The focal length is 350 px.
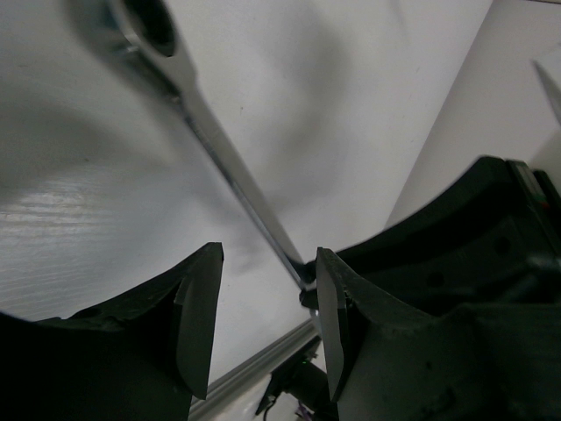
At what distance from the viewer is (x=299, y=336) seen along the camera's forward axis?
556mm

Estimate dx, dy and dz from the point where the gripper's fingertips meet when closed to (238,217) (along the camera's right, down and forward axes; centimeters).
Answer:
(-2.4, -1.4, 9.8)

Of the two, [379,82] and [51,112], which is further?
[379,82]

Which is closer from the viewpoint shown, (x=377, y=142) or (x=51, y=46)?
(x=51, y=46)

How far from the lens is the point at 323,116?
11.25 inches

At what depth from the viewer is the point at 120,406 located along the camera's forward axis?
64mm

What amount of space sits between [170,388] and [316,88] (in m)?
0.228

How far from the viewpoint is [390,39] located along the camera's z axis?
331 millimetres

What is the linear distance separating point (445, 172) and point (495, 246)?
0.671m

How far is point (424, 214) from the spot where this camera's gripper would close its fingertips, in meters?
0.088

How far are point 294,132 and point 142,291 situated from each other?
196mm

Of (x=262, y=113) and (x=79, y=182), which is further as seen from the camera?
(x=262, y=113)

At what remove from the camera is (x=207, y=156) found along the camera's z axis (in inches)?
7.56

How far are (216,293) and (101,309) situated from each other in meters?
0.064

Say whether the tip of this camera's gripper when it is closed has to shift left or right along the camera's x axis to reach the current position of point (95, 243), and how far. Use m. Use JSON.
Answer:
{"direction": "left", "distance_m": 0.078}

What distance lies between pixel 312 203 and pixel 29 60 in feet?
0.895

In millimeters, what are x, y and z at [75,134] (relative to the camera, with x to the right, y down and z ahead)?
(-76, -30, 127)

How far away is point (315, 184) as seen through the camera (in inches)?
13.30

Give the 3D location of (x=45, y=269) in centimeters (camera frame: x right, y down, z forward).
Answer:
(-9.7, 2.3, 14.1)

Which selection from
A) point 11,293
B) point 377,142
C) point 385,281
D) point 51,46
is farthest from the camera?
point 377,142

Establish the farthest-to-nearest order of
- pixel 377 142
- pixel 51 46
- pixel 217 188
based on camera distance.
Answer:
pixel 377 142
pixel 217 188
pixel 51 46

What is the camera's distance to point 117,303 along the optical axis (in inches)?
3.19

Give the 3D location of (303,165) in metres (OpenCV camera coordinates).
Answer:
(0.020, -0.042, 0.297)

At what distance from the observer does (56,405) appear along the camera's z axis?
47 millimetres

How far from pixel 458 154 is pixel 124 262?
74.2cm

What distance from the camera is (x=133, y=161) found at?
15.4 centimetres

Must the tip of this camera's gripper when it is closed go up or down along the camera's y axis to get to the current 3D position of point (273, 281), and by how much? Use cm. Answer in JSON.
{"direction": "down", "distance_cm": 5.4}
